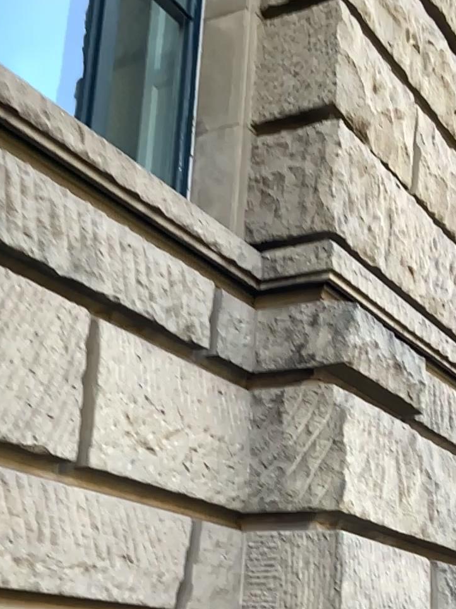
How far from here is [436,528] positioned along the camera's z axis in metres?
3.91

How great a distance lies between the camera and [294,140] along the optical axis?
3.86 m

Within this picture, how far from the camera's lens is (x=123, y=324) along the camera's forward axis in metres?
3.07

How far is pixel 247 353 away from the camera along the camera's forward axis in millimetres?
3532

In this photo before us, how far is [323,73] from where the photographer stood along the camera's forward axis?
12.8 ft

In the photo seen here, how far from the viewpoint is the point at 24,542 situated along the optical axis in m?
2.60

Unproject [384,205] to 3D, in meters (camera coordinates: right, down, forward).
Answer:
(0.63, -0.40, 4.09)

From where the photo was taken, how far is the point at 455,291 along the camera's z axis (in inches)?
181

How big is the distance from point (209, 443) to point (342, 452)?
1.51 ft

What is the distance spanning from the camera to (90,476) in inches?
112

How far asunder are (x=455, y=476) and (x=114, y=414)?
1.84 metres

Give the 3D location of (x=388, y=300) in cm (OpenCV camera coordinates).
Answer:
(64, -2, 398)

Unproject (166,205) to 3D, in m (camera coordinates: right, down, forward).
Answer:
(-0.19, -0.31, 3.28)

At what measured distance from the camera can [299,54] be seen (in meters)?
3.96
